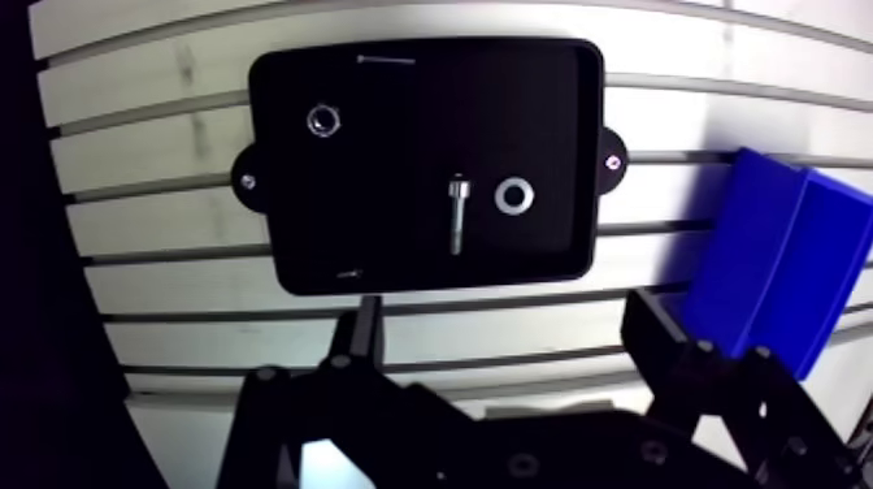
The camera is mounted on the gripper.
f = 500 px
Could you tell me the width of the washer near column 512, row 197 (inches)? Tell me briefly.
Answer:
Something like 0.9 inches.
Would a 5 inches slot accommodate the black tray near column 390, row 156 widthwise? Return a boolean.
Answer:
false
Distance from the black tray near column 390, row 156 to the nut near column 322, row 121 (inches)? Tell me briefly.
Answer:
Just about 1.7 inches.
